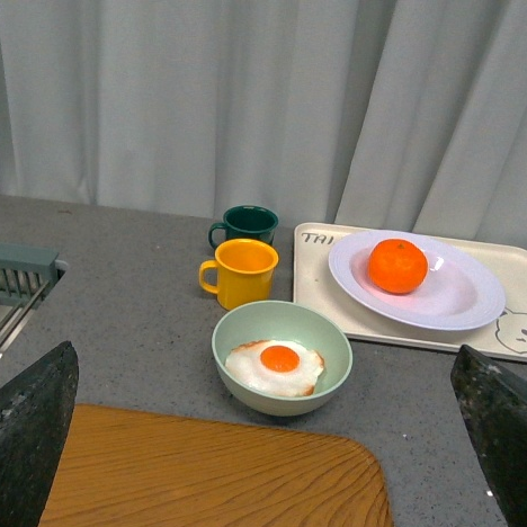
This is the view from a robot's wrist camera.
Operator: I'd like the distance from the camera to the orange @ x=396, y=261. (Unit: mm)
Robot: It's about 575 mm away.
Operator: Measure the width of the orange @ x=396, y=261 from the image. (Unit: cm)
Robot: Looks like 7.2 cm.
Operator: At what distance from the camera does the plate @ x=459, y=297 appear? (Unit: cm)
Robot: 60.7 cm from the camera.
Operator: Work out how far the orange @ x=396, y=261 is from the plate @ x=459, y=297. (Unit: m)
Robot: approx 0.115 m
